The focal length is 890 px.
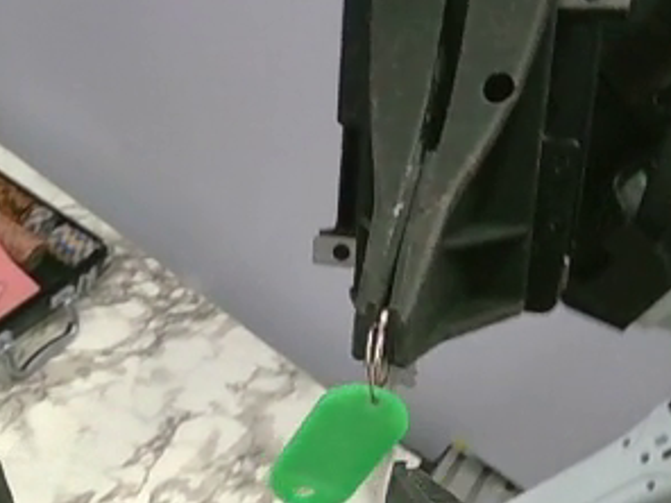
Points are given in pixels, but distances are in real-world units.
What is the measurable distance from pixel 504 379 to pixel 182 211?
1.305ft

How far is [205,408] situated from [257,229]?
0.219 metres

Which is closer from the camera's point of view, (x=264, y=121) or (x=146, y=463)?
(x=146, y=463)

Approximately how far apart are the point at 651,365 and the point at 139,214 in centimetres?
57.5

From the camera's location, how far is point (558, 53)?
0.276 metres

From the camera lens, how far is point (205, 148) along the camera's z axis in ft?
3.183

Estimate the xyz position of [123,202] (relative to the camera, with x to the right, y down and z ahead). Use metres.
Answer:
(-0.250, -0.057, 1.043)

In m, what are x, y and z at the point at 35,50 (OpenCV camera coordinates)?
(-0.345, -0.230, 1.025)

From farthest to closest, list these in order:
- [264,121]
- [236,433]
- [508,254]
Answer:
[264,121]
[236,433]
[508,254]

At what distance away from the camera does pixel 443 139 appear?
0.776 ft

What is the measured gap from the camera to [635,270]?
38.3 cm

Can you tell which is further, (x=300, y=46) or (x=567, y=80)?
(x=300, y=46)

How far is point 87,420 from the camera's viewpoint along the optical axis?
0.773 m

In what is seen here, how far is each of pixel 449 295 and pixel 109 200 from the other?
34.01 inches

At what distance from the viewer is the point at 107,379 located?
0.823 m

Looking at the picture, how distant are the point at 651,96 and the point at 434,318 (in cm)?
16.3

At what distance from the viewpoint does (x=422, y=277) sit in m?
0.211

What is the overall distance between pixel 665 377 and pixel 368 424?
2.297ft

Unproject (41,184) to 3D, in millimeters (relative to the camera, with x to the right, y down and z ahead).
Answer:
(-342, -79, 1024)

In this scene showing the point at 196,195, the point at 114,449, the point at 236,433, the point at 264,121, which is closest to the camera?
the point at 114,449

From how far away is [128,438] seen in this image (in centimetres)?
77.9

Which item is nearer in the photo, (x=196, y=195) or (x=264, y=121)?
(x=264, y=121)

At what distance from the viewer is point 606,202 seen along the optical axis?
0.367 meters
